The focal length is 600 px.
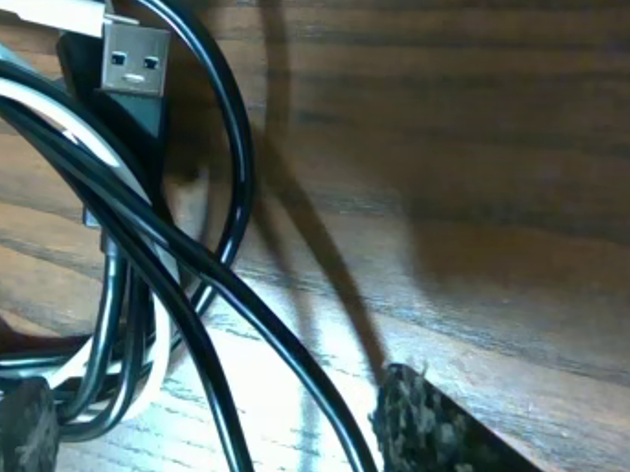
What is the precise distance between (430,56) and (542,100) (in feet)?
0.067

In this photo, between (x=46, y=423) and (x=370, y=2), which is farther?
(x=370, y=2)

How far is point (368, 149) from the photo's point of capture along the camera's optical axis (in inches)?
4.68

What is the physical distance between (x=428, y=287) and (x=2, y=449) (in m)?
0.082

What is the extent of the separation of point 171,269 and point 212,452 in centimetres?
5.1

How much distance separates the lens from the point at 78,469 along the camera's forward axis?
14.9cm

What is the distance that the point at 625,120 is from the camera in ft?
0.361

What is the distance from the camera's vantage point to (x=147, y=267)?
109 mm

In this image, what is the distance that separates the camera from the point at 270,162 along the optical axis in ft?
0.404

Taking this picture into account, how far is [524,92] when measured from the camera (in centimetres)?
11.2

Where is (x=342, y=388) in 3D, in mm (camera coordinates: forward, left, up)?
(130, -5, -32)

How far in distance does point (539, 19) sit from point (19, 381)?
0.137m

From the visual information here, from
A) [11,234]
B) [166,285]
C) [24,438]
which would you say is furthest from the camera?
[11,234]

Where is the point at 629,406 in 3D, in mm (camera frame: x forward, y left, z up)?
(119, -55, -30)

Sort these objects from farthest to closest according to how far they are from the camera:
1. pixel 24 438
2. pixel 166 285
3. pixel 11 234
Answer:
pixel 11 234
pixel 166 285
pixel 24 438

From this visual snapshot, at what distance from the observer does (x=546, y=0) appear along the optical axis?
0.108 metres

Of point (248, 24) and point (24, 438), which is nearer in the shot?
point (24, 438)

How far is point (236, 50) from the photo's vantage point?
12.0 centimetres

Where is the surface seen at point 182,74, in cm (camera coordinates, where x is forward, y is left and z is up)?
(12.3, 2.8, 3.4)

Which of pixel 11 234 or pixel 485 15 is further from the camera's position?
pixel 11 234

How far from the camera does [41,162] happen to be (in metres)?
0.134
